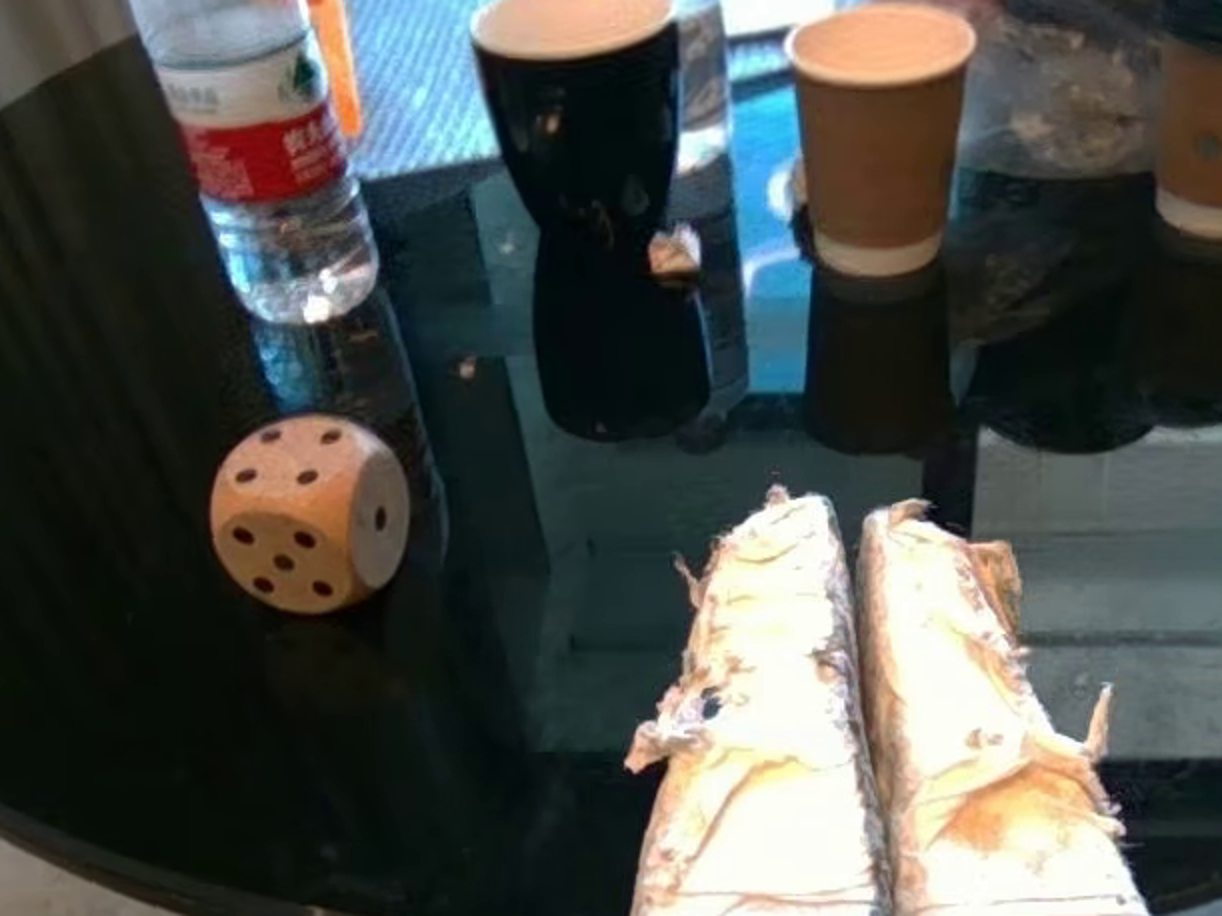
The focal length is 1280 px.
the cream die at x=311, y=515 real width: 6.6cm
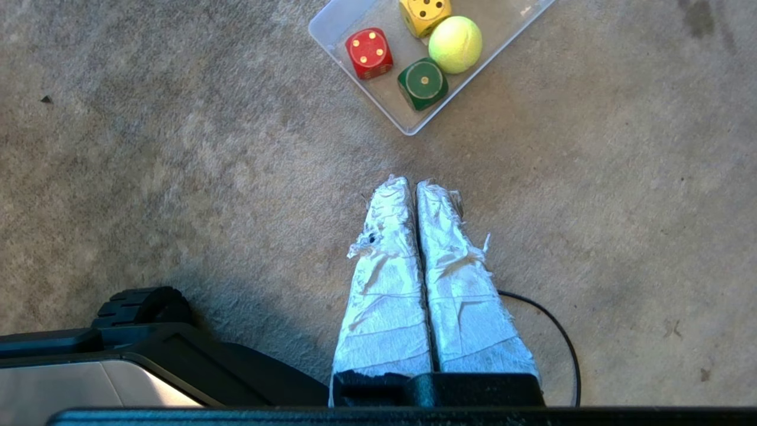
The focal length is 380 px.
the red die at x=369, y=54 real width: 5.0cm
